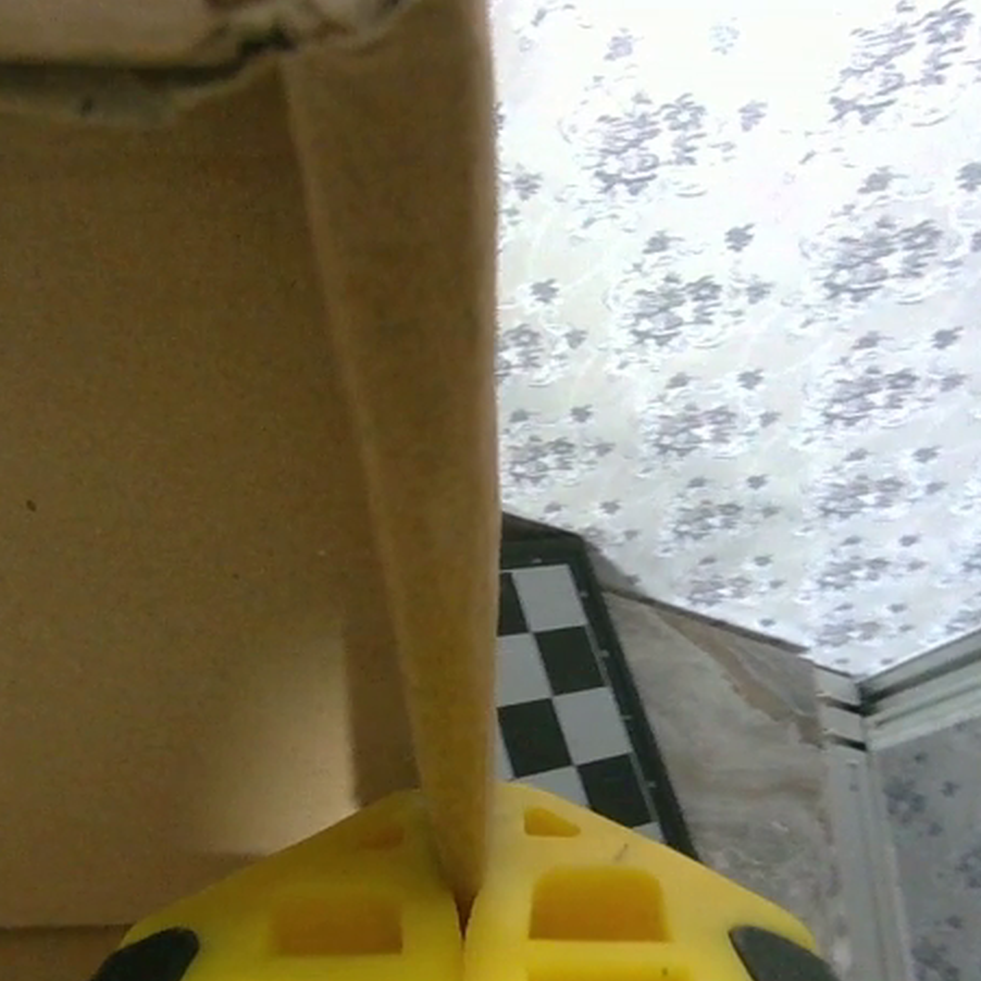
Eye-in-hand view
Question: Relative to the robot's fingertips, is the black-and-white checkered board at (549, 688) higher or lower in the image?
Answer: Higher.

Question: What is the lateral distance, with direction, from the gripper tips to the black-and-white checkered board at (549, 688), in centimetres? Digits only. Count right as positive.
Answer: +5.5

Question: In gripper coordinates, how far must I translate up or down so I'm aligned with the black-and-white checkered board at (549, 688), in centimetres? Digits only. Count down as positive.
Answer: +22.6

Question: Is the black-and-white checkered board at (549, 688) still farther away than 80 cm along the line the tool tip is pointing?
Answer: No.

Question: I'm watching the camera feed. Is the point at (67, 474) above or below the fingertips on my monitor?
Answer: Above.

